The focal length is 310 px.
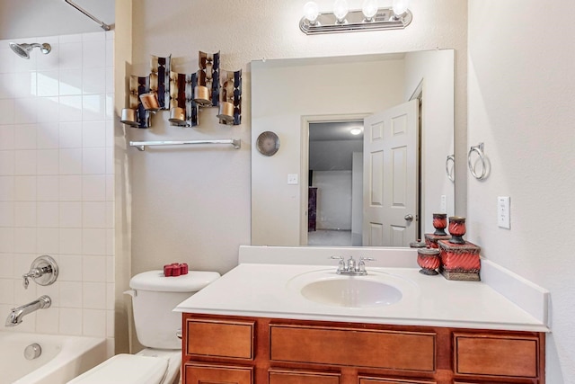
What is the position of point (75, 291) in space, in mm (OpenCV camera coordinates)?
(-1150, 540, 1660)

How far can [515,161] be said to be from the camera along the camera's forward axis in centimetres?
105

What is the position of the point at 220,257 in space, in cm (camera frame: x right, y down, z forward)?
(-37, 36, 169)

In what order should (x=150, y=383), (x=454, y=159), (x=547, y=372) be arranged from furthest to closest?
(x=454, y=159) > (x=150, y=383) > (x=547, y=372)

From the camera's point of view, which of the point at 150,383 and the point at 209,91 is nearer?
the point at 150,383

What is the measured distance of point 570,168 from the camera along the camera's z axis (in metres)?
0.79

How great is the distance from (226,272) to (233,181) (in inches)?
19.2

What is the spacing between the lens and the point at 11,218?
1.72 metres

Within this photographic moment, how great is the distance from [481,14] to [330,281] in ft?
4.39

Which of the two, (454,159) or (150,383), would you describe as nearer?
(150,383)

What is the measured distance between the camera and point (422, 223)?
5.05ft

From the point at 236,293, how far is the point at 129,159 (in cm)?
107

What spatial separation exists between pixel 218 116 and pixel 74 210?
37.0 inches

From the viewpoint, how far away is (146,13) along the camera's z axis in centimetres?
174

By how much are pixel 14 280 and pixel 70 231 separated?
450mm

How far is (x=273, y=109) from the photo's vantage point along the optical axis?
1.64 metres

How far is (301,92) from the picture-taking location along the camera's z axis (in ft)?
5.30

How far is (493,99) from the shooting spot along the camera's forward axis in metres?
1.21

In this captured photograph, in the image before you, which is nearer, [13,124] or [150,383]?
[150,383]

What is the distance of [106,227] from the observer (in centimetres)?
164

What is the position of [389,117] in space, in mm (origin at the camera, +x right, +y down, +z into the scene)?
(516, -378, 1554)

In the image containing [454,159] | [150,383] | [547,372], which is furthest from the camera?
[454,159]

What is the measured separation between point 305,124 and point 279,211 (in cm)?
48
